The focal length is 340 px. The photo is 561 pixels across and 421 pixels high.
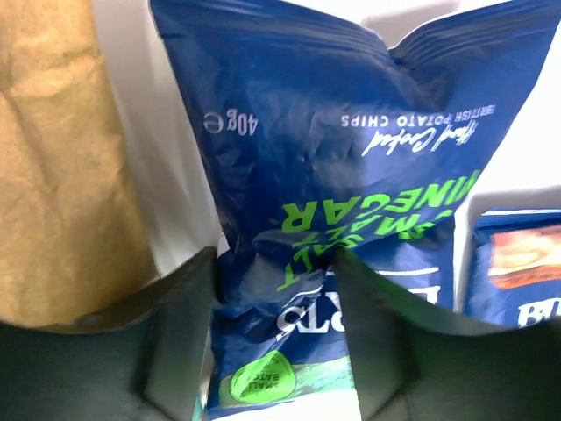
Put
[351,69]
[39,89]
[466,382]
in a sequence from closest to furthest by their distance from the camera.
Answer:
[466,382], [39,89], [351,69]

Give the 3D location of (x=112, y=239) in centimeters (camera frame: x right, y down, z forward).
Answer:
(-4.9, 0.8, 9.9)

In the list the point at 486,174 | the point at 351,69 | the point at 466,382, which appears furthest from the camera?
the point at 486,174

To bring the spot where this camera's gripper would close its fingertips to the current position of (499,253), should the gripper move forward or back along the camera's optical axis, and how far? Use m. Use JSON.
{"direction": "forward", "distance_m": 0.025}

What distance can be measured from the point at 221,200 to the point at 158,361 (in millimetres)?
50

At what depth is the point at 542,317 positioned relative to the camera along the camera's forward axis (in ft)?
0.64

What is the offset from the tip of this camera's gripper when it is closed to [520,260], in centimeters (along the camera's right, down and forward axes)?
(12.6, 0.5, 2.7)

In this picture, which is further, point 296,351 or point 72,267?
point 296,351

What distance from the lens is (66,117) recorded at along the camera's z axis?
8.0cm

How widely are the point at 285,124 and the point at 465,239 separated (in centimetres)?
13.5

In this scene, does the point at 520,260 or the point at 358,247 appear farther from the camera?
the point at 520,260

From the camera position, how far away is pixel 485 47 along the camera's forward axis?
0.352ft

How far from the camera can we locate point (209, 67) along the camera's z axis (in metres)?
0.09

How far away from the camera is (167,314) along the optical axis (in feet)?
0.26

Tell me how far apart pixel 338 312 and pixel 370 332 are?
0.06 metres

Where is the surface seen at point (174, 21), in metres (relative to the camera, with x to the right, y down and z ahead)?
(-0.027, -0.049, 0.085)

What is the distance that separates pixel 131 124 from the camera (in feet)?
0.41

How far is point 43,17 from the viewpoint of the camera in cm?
7.1

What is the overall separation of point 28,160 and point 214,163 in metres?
0.04

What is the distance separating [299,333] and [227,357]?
0.103 feet

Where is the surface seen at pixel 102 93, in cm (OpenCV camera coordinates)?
(-4.6, -3.1, 8.7)

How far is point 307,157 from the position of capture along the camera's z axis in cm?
9.9

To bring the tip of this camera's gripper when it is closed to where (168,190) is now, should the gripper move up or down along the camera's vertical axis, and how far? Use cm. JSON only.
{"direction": "up", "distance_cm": 2.8}

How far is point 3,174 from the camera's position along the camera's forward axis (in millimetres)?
73

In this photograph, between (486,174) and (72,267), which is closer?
(72,267)

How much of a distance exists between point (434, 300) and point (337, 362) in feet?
0.17

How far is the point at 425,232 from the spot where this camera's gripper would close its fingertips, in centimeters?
6.6
